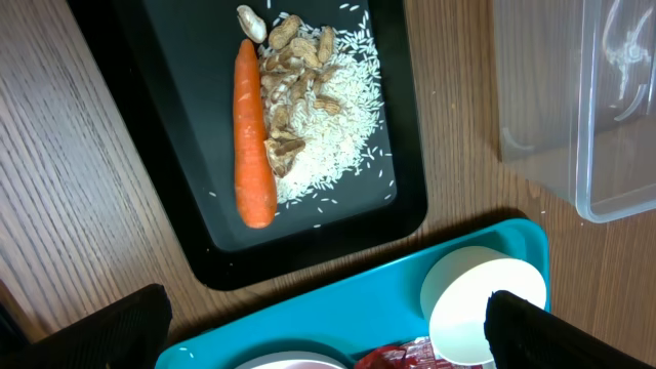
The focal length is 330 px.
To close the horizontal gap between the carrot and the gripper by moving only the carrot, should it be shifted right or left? right
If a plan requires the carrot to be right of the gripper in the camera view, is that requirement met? no
